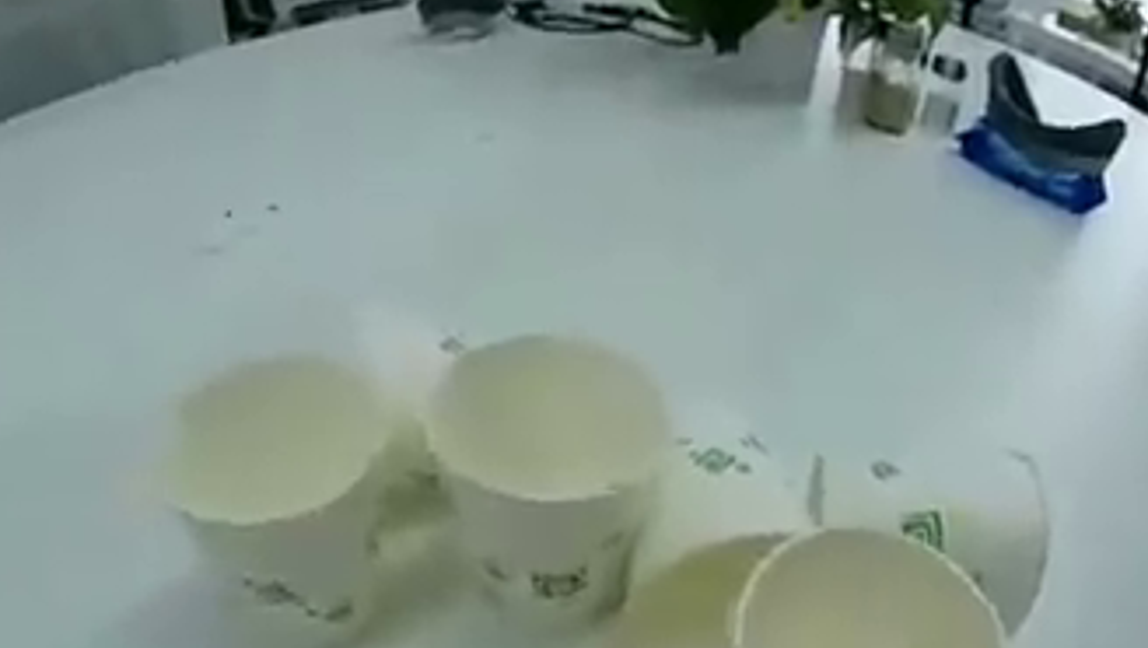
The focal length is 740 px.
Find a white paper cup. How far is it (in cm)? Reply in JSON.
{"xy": [271, 471], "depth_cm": 20.3}
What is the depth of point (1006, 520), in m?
0.201
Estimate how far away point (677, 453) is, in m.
0.236
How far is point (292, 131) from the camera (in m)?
0.623
